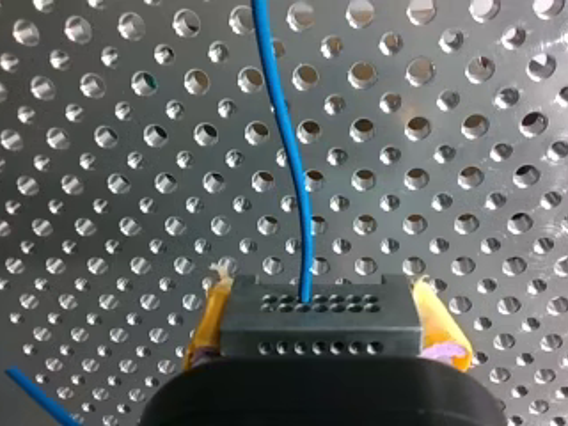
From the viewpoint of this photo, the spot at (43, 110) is 214mm away.
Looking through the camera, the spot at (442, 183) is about 204mm away.
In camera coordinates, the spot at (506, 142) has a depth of 193mm.
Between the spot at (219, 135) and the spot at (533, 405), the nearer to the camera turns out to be the spot at (219, 135).
